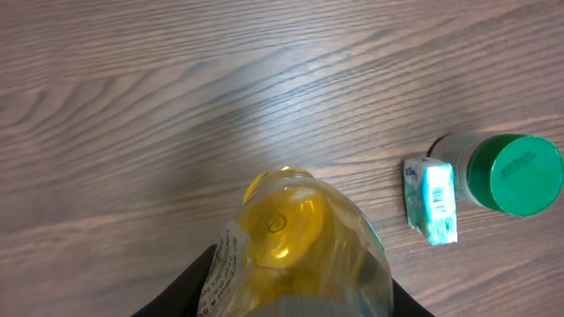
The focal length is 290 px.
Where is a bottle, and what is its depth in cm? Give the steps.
Location: (508, 166)
Opposite edges: (496, 135), (496, 210)
Span in the image = 210 − 135 = 75 px
Real span ≈ 6.1 cm
Distance from the camera = focal length × real span / span in the image = 290 × 6.1 / 75 = 23.6 cm
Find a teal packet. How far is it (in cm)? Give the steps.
Location: (427, 173)
Opposite edges: (427, 157), (433, 244)
Span in the image = √((433 − 427)² + (244 − 157)²) = 87 px
Real span ≈ 8.0 cm
Distance from the camera = focal length × real span / span in the image = 290 × 8.0 / 87 = 26.7 cm
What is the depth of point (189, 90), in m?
0.269
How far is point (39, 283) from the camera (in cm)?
27.2
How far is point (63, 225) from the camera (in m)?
0.269
